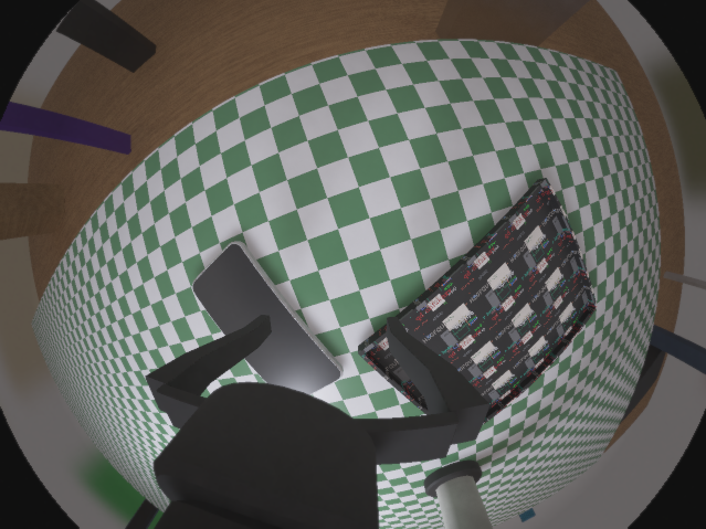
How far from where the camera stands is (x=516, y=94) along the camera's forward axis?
158mm

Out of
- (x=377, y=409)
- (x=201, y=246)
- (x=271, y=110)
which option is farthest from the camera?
(x=377, y=409)

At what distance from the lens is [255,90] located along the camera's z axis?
0.544 ft

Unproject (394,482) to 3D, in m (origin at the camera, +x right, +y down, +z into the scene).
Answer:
(0.061, 0.316, 0.237)

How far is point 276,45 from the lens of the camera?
769 mm

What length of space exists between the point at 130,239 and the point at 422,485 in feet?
1.717

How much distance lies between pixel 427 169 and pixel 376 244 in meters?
0.075

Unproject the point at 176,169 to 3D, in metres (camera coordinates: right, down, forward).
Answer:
(-0.178, -0.095, 0.178)

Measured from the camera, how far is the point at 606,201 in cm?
16.9

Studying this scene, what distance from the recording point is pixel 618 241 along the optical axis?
176 millimetres

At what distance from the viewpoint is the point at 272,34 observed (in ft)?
2.473

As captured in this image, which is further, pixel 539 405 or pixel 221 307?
pixel 539 405

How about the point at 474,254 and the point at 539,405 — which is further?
the point at 539,405

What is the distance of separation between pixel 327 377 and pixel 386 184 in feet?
0.568

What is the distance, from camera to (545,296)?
0.187 meters

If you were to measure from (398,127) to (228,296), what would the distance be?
0.205 metres

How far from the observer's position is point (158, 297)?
0.200 metres
